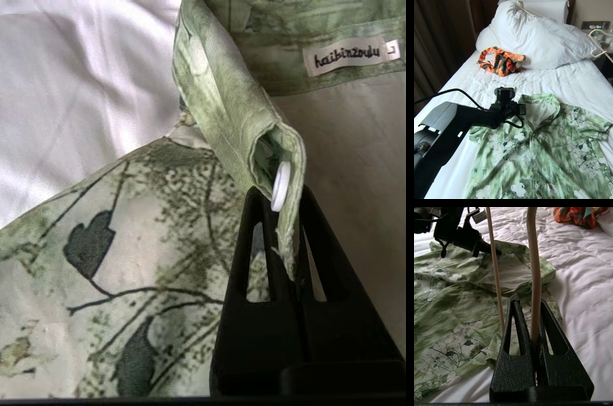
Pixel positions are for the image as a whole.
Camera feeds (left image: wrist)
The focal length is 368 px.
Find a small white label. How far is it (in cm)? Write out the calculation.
Location: (351, 55)
Edges: (348, 38), (354, 66)
Size in pixels = √((354 - 348)² + (66 - 38)²) = 29 px
Real size ≈ 1.6 cm
Depth = focal length · real size / size in pixels = 368 · 1.6 / 29 = 20.3 cm
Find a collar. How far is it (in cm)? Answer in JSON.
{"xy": [228, 106], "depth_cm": 13.3}
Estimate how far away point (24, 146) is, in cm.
15.9
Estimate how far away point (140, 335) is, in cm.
11.8
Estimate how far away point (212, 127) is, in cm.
14.7
